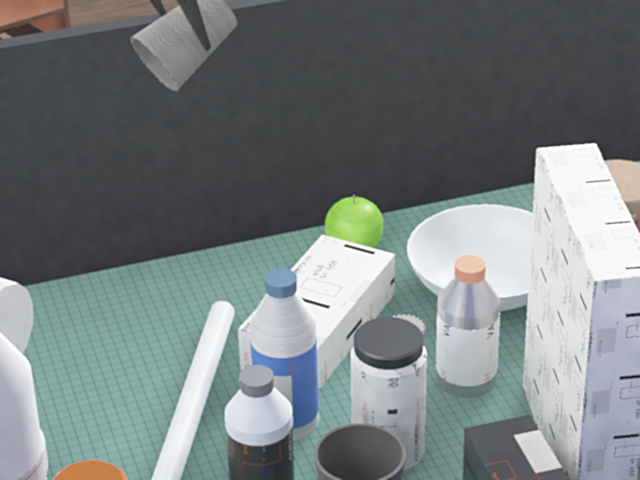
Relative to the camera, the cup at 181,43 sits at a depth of 175 cm.
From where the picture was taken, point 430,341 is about 179 cm away.
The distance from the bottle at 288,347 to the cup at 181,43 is 35 cm.
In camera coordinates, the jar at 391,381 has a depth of 156 cm.
